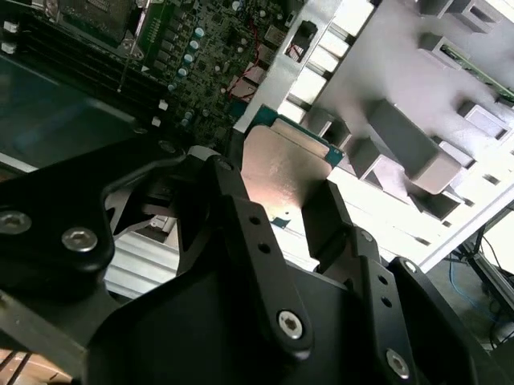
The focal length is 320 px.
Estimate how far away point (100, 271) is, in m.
0.06
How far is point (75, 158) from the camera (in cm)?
8.2
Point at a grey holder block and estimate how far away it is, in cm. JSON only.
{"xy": [430, 168], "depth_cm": 23.0}
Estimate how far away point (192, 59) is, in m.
0.30
